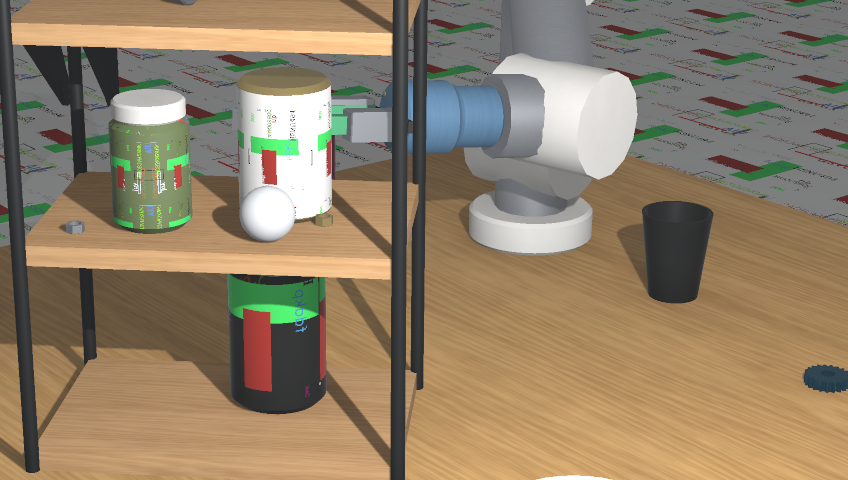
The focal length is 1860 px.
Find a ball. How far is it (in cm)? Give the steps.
Position in the image: (267, 213)
Opposite edges: (239, 214), (294, 214)
Apparent size = 294 - 239 = 55 px
Actual size ~ 4.1 cm
Distance from the camera = focal length * actual size / apparent size = 1860 * 4.1 / 55 = 138.7 cm
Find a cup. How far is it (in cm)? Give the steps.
Position in the image: (675, 249)
Opposite edges: (678, 201), (678, 302)
Apparent size = 302 - 201 = 101 px
Actual size ~ 10.3 cm
Distance from the camera = focal length * actual size / apparent size = 1860 * 10.3 / 101 = 189.7 cm
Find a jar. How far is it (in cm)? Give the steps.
Position in the image: (150, 161)
Opposite edges: (147, 89), (152, 233)
Apparent size = sqrt((152 - 147)**2 + (233 - 89)**2) = 144 px
Actual size ~ 11.1 cm
Distance from the camera = focal length * actual size / apparent size = 1860 * 11.1 / 144 = 143.4 cm
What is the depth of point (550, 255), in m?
1.956
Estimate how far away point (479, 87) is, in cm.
170.9
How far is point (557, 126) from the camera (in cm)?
169.8
